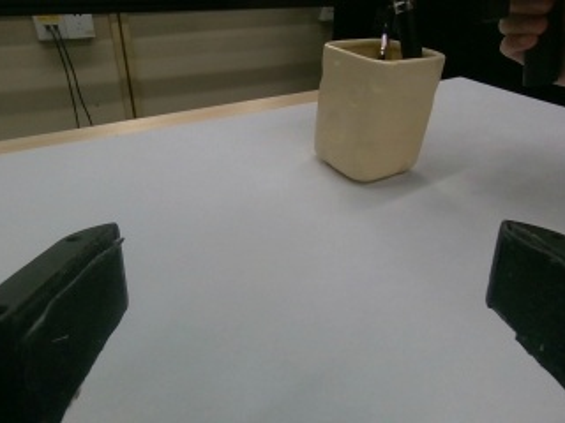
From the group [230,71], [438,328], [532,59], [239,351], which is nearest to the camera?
[239,351]

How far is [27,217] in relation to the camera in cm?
28.1

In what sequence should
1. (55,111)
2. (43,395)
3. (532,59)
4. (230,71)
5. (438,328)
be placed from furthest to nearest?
(230,71)
(55,111)
(532,59)
(438,328)
(43,395)

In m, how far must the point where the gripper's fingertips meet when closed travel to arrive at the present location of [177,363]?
0.118

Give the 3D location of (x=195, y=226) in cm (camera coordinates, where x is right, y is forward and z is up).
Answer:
(-6.6, 28.5, -1.1)

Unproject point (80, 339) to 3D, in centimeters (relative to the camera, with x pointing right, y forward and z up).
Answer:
(-3.8, 7.1, -2.4)

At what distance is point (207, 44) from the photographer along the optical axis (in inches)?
60.40

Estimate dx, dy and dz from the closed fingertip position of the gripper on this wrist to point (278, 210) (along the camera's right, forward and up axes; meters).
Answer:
(-0.009, 0.195, 0.008)

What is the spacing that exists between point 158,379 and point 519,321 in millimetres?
158

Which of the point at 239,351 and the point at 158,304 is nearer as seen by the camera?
the point at 239,351

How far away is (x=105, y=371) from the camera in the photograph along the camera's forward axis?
0.183 m

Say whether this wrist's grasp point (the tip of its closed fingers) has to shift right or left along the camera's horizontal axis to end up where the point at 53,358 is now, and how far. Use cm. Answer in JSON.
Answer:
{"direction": "left", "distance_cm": 4.4}

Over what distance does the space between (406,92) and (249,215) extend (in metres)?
0.159

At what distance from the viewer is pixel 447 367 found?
19.8cm

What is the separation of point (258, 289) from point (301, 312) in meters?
0.031

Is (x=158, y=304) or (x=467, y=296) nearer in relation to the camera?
(x=158, y=304)

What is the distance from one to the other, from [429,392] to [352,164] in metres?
0.202

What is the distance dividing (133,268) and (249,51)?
1590mm

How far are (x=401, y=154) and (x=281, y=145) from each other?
12.7cm

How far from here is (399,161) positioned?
0.350 metres

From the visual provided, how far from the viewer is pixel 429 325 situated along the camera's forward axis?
8.69 inches

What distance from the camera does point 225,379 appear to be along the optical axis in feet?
0.604

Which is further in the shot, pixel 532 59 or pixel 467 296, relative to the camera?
pixel 532 59

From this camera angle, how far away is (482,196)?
0.345 meters

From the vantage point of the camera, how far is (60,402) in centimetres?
6.4

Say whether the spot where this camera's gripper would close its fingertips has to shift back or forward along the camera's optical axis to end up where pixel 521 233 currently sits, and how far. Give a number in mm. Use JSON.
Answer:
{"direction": "back", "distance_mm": 29}

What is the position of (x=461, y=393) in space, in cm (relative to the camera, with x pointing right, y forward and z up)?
(8.6, 18.7, -8.8)
